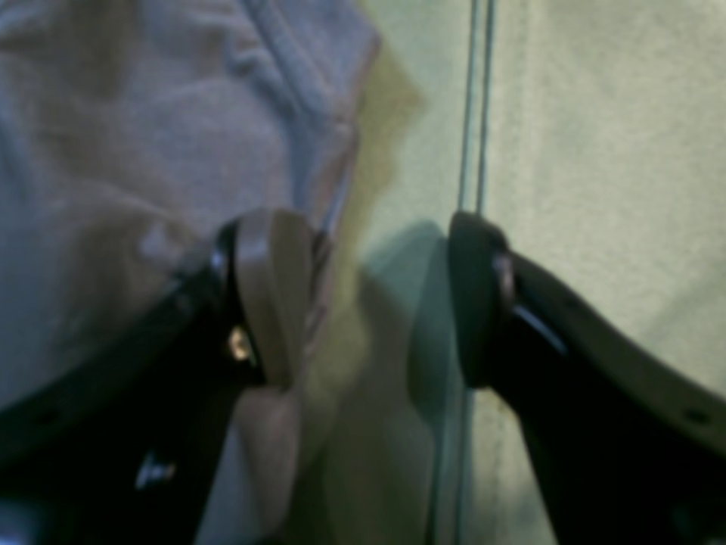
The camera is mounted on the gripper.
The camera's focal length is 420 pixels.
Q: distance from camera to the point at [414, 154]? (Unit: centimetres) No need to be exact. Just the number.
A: 12
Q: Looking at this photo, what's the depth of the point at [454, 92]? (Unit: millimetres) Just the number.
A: 119
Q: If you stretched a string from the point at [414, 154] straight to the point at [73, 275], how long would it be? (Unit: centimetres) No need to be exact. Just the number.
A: 9
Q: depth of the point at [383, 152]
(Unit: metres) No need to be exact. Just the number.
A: 0.12
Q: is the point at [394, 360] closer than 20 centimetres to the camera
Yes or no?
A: Yes
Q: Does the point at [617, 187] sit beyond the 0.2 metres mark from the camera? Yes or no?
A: No
